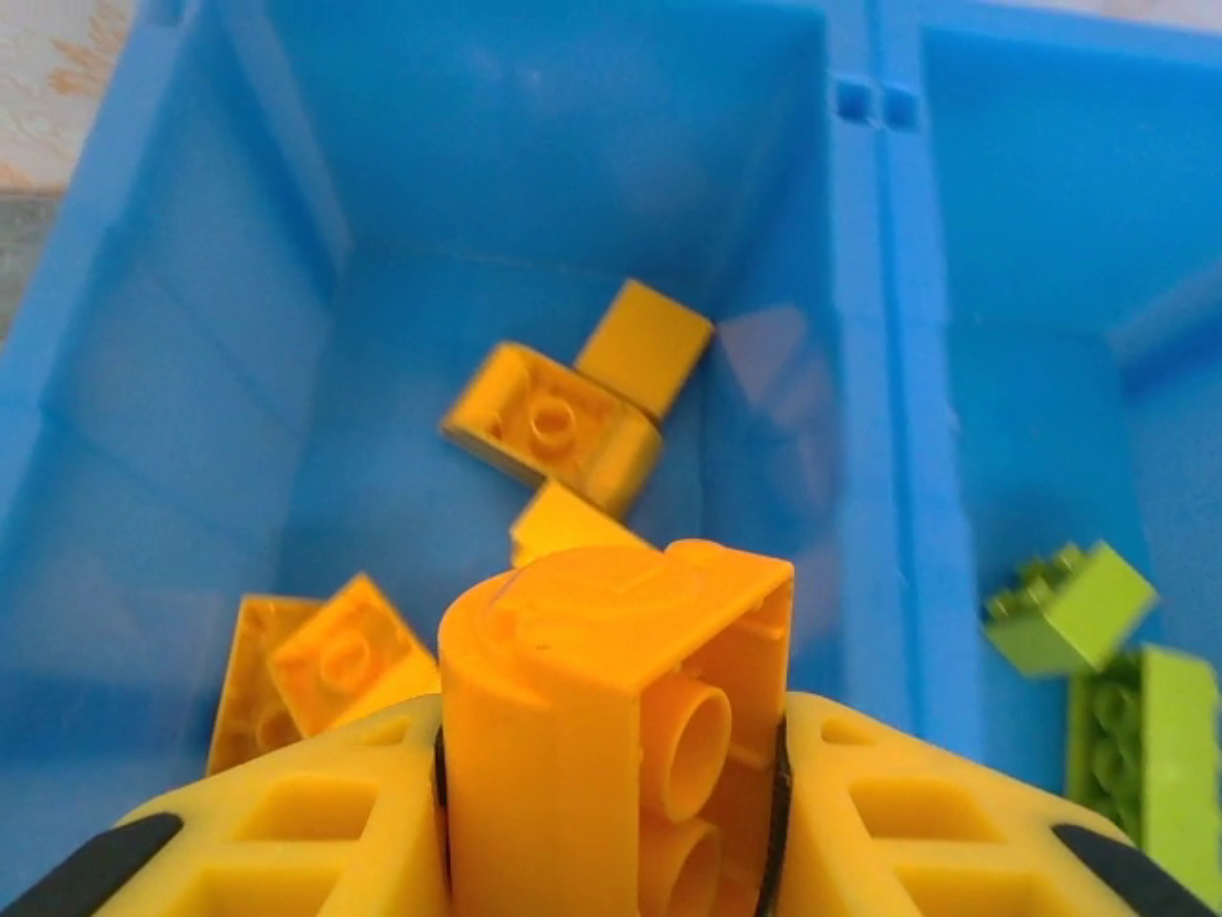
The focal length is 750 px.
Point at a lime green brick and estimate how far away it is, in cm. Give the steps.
Location: (1062, 621)
Endpoints: (1016, 664), (1121, 559)
Size in the image = sqrt((1121 - 1016)^2 + (664 - 559)^2) = 148 px
Real size ≈ 4.2 cm
Distance from the camera = focal length * real size / size in the image = 750 * 4.2 / 148 = 21.3 cm
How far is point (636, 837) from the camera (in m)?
0.060
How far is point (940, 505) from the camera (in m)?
0.128
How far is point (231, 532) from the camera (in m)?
0.192
